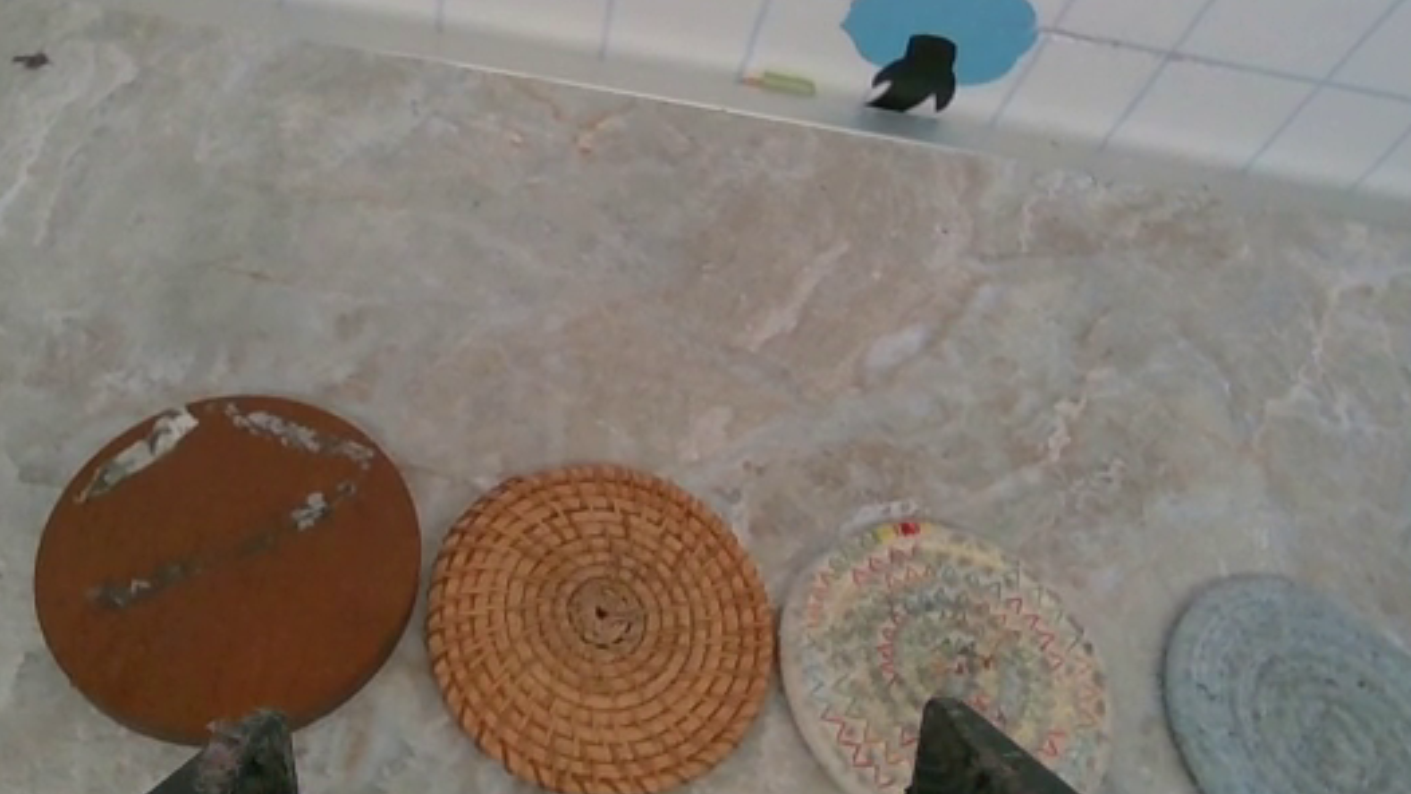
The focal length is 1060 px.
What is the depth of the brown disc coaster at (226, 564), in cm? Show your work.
True size ≈ 10.8 cm
Edge pixels: (36, 600), (419, 533)
Apparent size = sqrt((419 - 36)^2 + (600 - 533)^2) = 389 px
Distance = focal length * true size / apparent size = 1060 * 10.8 / 389 = 29.4 cm
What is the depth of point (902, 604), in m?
0.34
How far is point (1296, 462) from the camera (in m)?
0.41
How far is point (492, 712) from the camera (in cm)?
30.0
